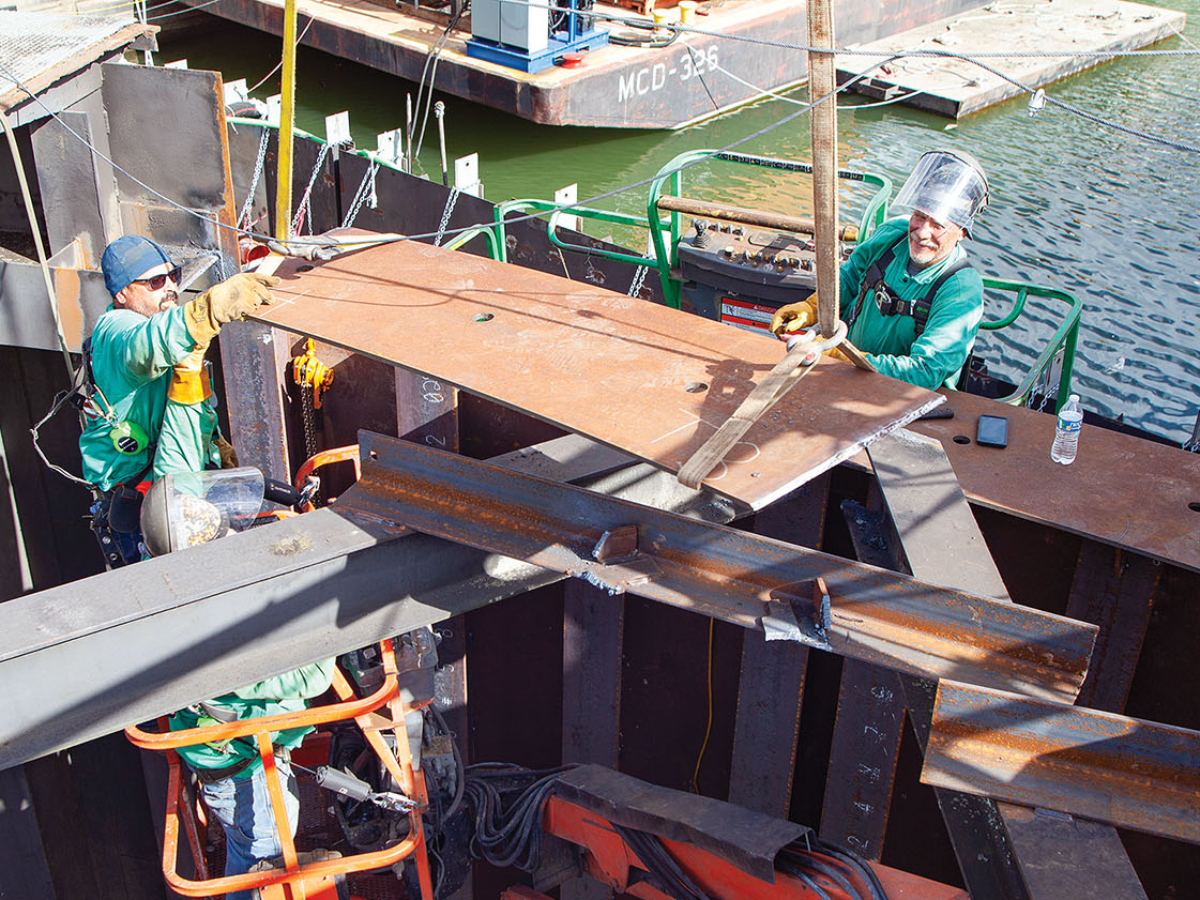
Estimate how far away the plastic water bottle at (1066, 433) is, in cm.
475.8
